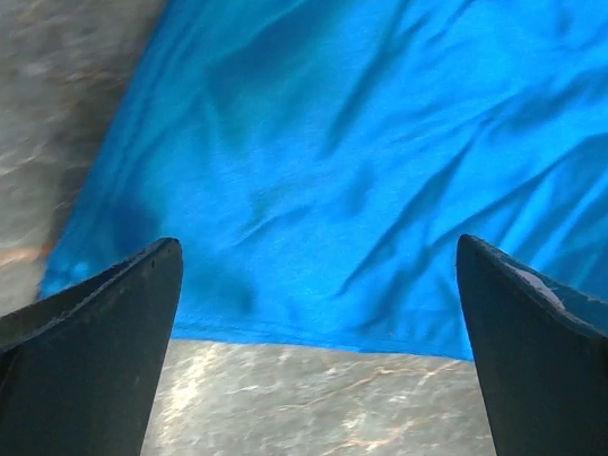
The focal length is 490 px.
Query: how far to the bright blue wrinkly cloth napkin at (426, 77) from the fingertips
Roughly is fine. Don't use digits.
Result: Eight centimetres.
